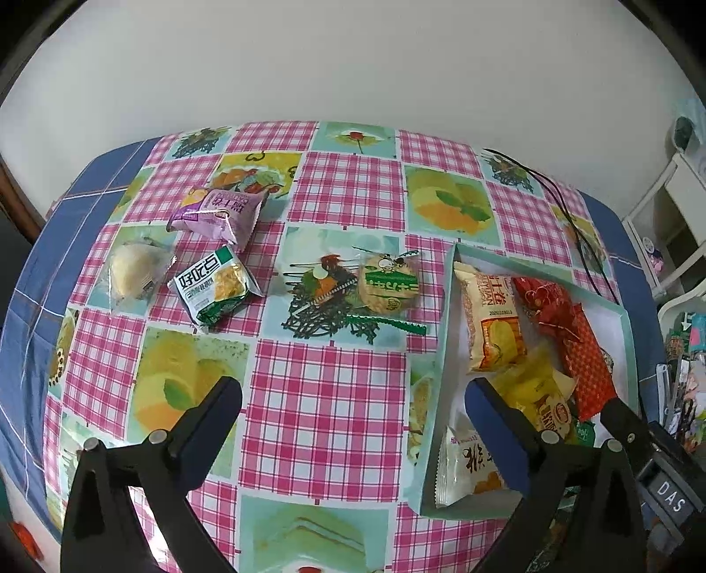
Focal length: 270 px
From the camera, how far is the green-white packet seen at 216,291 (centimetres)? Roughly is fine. 20 centimetres
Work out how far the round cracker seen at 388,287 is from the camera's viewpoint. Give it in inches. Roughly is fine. 9 inches
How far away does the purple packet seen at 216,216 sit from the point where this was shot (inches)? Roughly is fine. 9 inches
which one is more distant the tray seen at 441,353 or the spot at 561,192 the spot at 561,192
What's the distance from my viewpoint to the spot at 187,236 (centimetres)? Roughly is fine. 25 centimetres
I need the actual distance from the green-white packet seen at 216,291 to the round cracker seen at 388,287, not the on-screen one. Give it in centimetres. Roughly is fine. 14 centimetres
